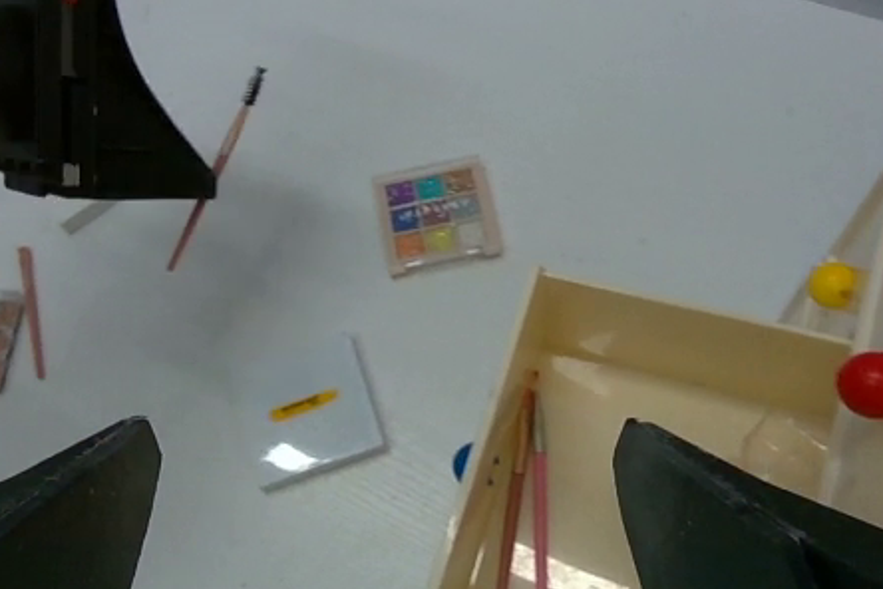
A robot must accept the correct claim about distance to the camera. Which does it accept: the colourful eyeshadow palette is nearer or the red knob at column 872, row 381 is nearer? -> the red knob is nearer
Under the convention that brightness falls off with distance from the lens in a depth image, which object shows up more dimly, the colourful eyeshadow palette or the red knob at column 872, row 381? -> the colourful eyeshadow palette
If the gripper visits the red knob at column 872, row 381 and then comes home, is the outward part of the trip rightward as seen from the wrist camera? -> yes
If the camera were level and pointing due north, would the red knob at column 872, row 381 be toward the east or west? -> east
If some code reports x(the colourful eyeshadow palette) < x(the yellow knob at column 834, row 281) for this photo, which way across the image, right or left, does its x-axis run? -> right
If the arm slides the yellow knob at column 834, row 281 to the right in the image, does that move it toward or away from the colourful eyeshadow palette? -> away from
